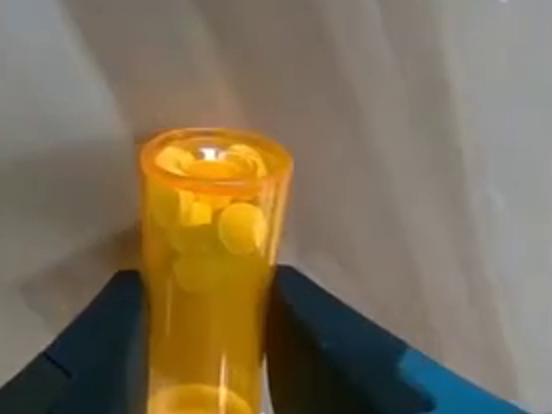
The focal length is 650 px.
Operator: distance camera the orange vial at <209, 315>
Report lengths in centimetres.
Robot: Depth: 9.6 cm.
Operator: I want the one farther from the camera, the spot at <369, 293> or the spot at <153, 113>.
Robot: I think the spot at <369, 293>.
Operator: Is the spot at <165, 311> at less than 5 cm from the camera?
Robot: No
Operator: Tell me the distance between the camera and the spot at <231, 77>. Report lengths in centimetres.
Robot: The camera is 10.5 cm from the spot at <231, 77>.
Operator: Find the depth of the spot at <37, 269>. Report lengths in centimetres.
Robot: Maybe 11.0 cm.
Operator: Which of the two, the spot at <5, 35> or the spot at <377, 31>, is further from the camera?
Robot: It would be the spot at <377, 31>.
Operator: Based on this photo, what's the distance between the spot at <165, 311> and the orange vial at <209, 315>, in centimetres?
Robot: Looks like 0.7 cm.
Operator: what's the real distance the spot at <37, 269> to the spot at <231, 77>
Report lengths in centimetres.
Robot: My estimate is 4.8 cm.
